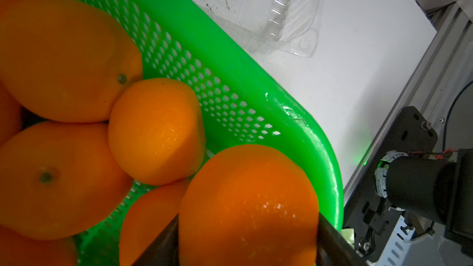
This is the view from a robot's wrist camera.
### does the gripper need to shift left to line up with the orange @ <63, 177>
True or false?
True

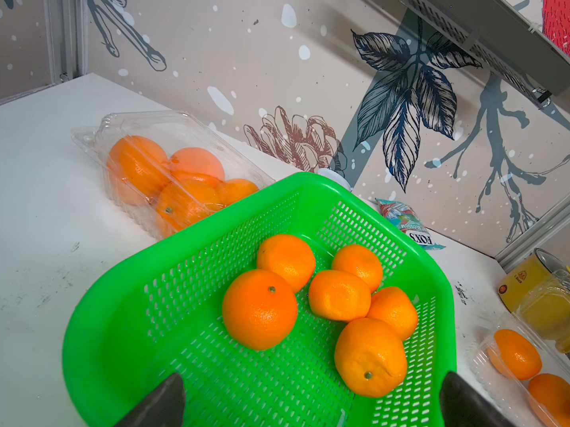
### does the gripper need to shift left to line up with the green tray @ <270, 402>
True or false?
True

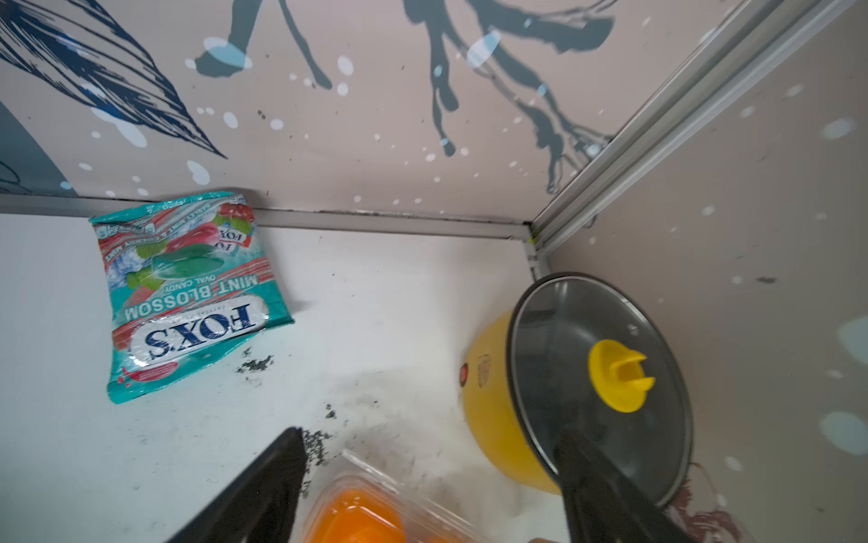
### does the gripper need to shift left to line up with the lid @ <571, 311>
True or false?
False

